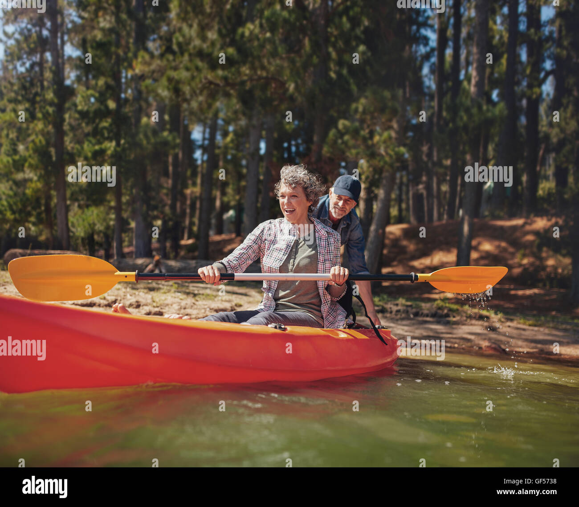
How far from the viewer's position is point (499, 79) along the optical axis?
19.2 m

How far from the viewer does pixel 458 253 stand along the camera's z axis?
1301 cm

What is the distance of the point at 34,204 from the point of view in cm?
1686

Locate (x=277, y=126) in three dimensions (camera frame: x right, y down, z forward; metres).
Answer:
(-0.43, -4.65, 17.62)

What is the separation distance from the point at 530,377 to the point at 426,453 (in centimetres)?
283

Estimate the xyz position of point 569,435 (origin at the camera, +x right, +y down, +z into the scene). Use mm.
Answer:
(1801, 1171, 3092)

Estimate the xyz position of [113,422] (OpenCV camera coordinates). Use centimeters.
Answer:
(-106, 102, 291)

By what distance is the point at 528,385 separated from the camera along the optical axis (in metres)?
4.54

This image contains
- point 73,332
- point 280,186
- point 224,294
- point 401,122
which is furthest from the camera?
point 401,122

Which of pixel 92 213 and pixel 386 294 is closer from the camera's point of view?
pixel 386 294

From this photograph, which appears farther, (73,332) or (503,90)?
(503,90)

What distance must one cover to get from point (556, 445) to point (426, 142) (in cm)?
1728

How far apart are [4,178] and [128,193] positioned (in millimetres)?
4395

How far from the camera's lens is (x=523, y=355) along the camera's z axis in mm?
6500

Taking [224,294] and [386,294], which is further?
[386,294]

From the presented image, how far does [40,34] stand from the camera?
65.8 ft

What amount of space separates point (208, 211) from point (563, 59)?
43.6 ft

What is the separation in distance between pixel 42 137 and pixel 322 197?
45.5 ft

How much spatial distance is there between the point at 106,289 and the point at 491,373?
3.94 m

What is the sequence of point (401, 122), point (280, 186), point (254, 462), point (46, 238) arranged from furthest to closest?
1. point (46, 238)
2. point (401, 122)
3. point (280, 186)
4. point (254, 462)

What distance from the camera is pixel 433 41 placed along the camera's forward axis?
2164cm

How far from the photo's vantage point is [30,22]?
1888 centimetres

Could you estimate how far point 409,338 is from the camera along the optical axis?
6.94 meters
